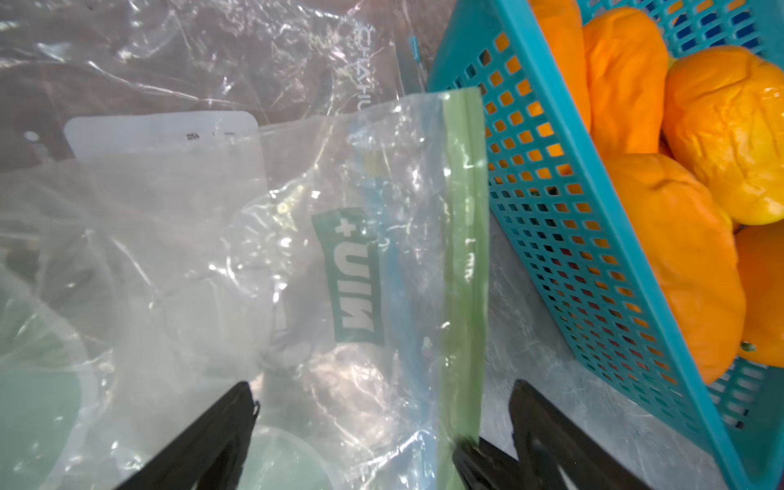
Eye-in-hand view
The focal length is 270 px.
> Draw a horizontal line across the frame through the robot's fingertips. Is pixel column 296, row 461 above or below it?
below
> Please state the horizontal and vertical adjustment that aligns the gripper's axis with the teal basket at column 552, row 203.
right: 94 millimetres, up: 36 millimetres
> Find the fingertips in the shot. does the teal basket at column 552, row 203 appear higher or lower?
higher
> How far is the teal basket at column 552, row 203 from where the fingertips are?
around 130 millimetres
